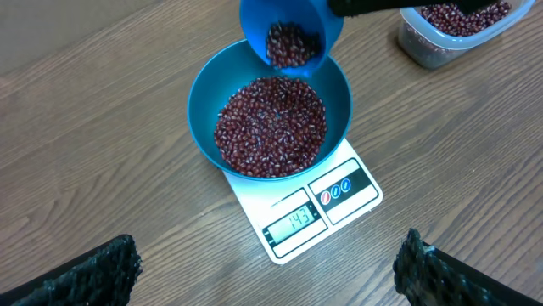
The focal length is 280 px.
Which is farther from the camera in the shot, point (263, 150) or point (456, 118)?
point (456, 118)

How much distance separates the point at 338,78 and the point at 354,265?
0.210m

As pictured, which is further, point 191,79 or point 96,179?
point 191,79

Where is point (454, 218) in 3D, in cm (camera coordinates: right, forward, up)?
(21.7, 32.6, -7.8)

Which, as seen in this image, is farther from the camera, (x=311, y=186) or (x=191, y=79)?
(x=191, y=79)

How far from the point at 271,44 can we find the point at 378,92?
8.29 inches

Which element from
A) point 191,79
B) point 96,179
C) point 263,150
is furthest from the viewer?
point 191,79

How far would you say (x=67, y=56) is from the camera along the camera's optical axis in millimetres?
448

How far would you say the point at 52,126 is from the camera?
0.403m

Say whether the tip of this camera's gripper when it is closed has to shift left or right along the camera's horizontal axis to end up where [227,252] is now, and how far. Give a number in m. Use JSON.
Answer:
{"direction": "left", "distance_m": 0.052}

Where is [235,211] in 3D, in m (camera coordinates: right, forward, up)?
(-0.046, 0.343, -0.071)

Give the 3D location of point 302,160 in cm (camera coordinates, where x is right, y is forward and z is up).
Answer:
(3.2, 30.2, -0.7)

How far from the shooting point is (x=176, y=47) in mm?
442

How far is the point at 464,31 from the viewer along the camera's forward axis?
0.371 m

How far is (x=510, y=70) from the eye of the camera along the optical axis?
391mm

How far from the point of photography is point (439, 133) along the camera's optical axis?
364 millimetres

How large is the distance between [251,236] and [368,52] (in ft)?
1.041

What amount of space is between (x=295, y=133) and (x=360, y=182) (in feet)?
0.320

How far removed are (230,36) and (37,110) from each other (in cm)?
31.4

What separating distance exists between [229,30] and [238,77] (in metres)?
0.157

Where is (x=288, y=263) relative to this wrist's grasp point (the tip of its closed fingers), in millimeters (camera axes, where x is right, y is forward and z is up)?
(20, 223, -93)

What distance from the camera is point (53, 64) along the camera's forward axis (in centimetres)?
44.4

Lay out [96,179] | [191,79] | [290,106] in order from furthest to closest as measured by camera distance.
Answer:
[191,79], [96,179], [290,106]

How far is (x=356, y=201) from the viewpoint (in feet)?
1.061

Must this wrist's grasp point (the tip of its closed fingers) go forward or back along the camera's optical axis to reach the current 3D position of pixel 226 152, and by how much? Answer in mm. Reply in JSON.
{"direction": "forward", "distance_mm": 213}

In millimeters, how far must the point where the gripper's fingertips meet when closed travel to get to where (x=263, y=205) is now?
231

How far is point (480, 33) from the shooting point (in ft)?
1.084
